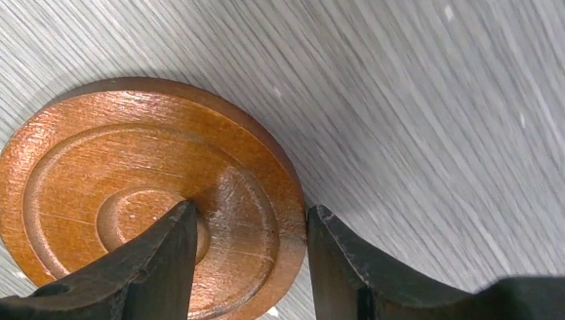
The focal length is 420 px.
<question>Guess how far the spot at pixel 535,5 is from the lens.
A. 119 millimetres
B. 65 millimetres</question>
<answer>A.</answer>
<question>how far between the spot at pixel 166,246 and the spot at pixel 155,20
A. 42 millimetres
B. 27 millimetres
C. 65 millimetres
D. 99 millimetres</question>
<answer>C.</answer>
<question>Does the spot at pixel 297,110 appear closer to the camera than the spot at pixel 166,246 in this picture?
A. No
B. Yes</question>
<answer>A.</answer>
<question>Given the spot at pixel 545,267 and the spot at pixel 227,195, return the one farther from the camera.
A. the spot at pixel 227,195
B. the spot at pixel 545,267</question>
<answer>B.</answer>
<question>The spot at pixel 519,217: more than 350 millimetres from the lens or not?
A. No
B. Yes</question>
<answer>A.</answer>
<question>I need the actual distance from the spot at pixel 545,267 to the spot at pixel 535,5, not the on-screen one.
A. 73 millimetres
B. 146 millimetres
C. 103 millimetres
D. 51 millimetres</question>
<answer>C.</answer>
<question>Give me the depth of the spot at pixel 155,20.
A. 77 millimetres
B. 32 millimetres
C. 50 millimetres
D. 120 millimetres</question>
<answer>D.</answer>
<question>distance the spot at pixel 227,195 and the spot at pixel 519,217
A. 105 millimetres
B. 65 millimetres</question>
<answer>A.</answer>
